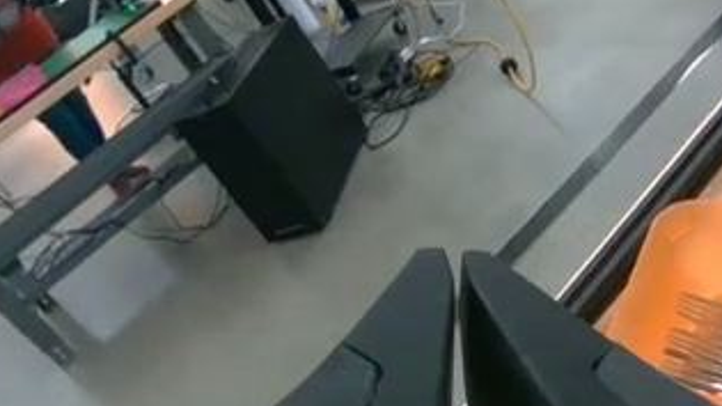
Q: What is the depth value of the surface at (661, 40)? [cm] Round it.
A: 235
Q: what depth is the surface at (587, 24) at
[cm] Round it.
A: 269
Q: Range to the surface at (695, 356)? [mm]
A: 412
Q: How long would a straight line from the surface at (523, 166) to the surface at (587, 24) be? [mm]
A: 778
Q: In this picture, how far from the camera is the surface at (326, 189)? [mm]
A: 2651
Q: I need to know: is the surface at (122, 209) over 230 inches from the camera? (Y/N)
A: N
